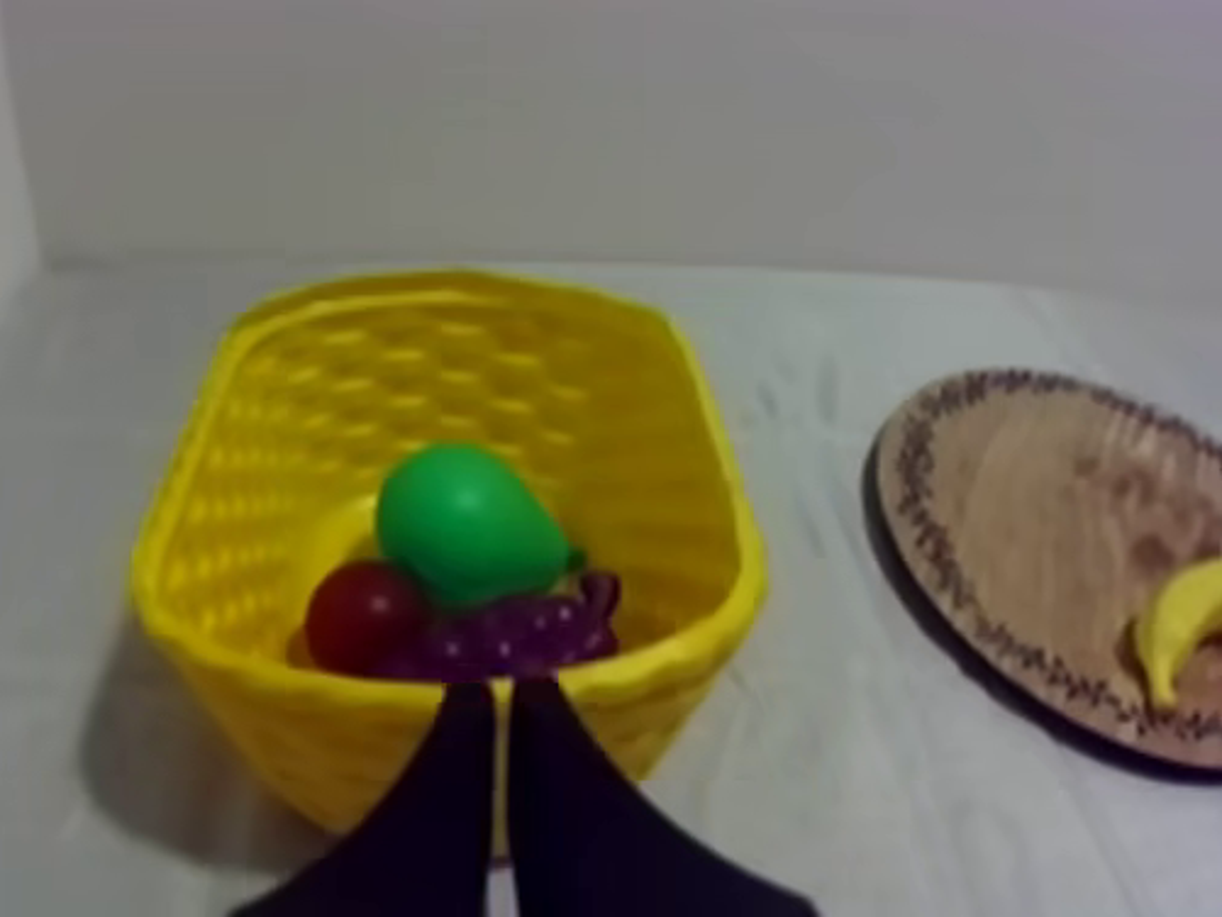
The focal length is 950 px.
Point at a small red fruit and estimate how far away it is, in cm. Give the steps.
Position in the image: (369, 615)
Opposite edges: (310, 652), (410, 578)
Span in the image = sqrt((410 - 310)^2 + (652 - 578)^2) = 124 px
Actual span: about 4.5 cm
Depth = focal length * actual span / span in the image = 950 * 4.5 / 124 = 34.5 cm
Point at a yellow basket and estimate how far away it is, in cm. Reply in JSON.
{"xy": [374, 364], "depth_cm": 39.9}
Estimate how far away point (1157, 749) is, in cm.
29.2
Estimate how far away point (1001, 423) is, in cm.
48.3
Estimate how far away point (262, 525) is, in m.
0.362
